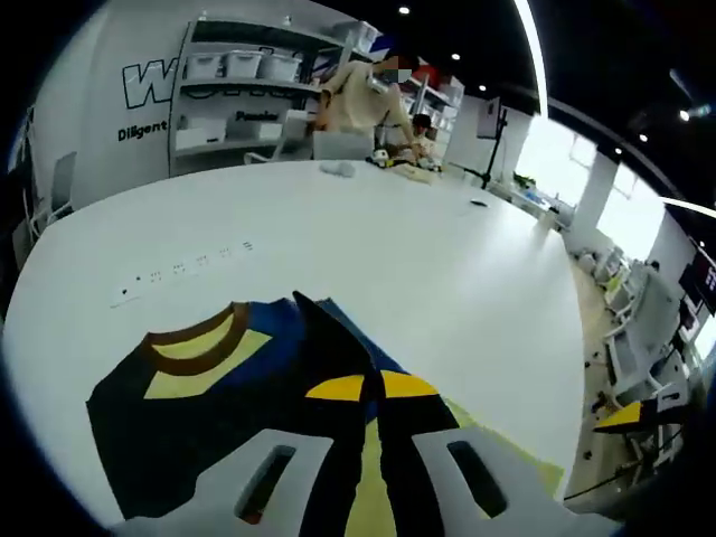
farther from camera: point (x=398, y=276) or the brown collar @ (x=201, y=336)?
That's point (x=398, y=276).

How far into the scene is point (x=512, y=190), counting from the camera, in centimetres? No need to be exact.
That's 249 centimetres.

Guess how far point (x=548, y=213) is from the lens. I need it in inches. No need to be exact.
Its depth is about 41 inches.

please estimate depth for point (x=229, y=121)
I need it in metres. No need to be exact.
Close to 1.78 metres.

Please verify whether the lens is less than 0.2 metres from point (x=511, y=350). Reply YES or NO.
NO

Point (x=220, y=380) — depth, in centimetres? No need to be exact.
That's 17 centimetres.

